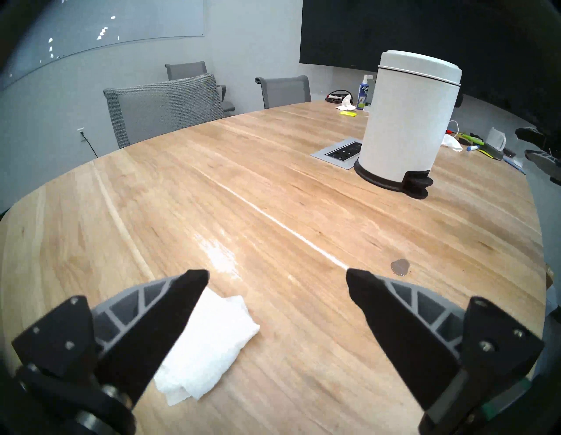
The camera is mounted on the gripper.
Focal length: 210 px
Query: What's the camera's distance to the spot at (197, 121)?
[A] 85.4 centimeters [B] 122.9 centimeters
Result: A
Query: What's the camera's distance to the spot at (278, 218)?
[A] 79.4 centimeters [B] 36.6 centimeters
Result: B
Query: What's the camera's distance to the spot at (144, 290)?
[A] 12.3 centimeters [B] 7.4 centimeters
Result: B
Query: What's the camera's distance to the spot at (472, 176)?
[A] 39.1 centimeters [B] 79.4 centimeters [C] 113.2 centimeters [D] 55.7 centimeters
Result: D
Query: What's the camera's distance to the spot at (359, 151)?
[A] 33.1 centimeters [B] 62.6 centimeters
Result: B
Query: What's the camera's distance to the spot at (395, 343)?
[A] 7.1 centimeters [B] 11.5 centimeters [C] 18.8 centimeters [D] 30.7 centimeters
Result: A
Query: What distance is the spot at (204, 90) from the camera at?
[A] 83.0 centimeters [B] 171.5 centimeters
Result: A
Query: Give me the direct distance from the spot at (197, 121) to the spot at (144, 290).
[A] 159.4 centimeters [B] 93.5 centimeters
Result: B
